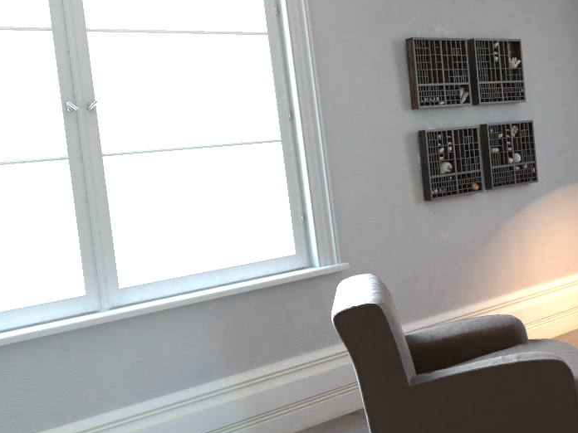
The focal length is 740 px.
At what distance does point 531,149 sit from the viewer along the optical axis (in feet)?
15.9

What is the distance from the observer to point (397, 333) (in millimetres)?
2532

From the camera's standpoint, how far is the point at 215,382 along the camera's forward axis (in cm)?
348

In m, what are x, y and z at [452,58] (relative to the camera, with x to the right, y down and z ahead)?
(0.99, -0.96, 4.42)

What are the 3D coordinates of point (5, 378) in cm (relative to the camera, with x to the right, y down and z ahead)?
(-113, 64, 295)

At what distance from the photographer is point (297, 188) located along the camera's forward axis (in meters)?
3.86

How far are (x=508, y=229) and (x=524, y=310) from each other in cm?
53

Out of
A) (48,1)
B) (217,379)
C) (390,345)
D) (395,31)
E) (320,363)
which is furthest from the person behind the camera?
(395,31)

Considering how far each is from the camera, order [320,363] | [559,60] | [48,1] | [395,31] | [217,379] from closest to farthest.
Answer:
[48,1], [217,379], [320,363], [395,31], [559,60]

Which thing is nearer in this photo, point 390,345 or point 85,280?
point 390,345

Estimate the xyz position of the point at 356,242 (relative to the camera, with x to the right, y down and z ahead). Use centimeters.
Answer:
(37, 14, 402)

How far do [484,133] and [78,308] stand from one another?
8.90 ft

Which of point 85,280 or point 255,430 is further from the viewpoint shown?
point 255,430

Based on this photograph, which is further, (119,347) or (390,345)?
(119,347)

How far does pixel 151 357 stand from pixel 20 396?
0.58 metres

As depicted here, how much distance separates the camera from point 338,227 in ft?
13.0

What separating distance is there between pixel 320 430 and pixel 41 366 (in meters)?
1.40

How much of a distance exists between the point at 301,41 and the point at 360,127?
588 millimetres

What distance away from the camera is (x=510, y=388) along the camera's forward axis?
245 centimetres

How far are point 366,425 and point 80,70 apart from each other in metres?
2.16

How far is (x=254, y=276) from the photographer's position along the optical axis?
3683 mm

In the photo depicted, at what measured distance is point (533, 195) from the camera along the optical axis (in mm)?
4924

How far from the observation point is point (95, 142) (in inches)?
127
